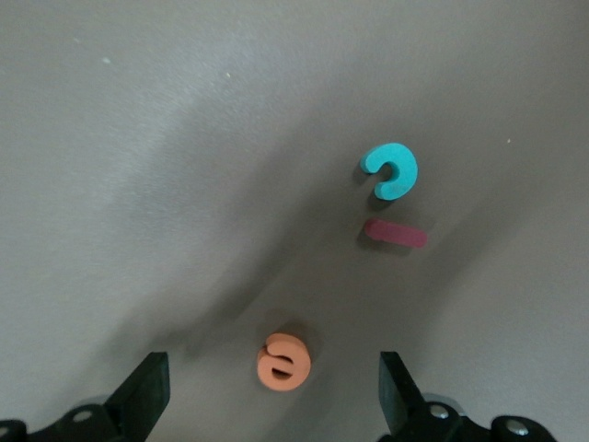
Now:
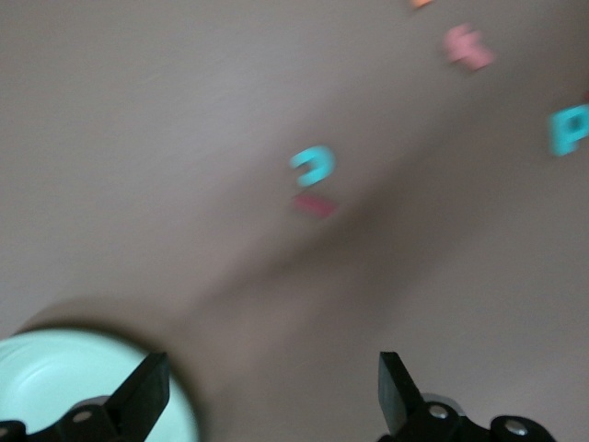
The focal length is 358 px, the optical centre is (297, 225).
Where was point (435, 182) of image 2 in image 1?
[574, 165]
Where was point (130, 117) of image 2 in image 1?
[86, 126]
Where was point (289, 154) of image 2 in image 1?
[357, 152]
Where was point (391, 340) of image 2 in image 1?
[529, 407]
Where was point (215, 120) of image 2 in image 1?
[233, 112]
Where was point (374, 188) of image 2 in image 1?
[487, 187]
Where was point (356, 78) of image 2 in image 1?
[448, 19]
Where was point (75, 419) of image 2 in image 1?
on the gripper
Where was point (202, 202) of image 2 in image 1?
[226, 249]
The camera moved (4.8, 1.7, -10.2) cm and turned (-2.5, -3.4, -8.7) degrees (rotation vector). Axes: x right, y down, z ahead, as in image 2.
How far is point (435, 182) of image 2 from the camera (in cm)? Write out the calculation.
Match in image 1: (574, 165)
Lens distortion: small
Without the rotation = (574, 165) rotated by (2.5, 3.4, 8.7) degrees = (619, 192)
Disparity in x = 619 - 435 = 184 px
Pixels from centre = 619 - 297 = 322 px
Depth = (focal length * move right - pixels from centre * move ahead) / disparity = (358 * 4.8 - 322 * (-10.2)) / 184 = (1718.4 - (-3284.4)) / 184 = 5002.8 / 184 = 27.2 cm
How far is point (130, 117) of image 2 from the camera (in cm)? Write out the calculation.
Match in image 1: (86, 126)
Lens distortion: small
Without the rotation = (86, 126) rotated by (2.5, 3.4, 8.7) degrees = (129, 84)
Disparity in y = 84 - 117 = -33 px
Pixels from centre = 84 - 225 = -141 px
Depth = (focal length * move down - pixels from centre * move ahead) / disparity = (358 * 1.7 - (-141) * (-10.2)) / (-33) = (608.6 - 1438.2) / (-33) = -829.6 / (-33) = 25.1 cm
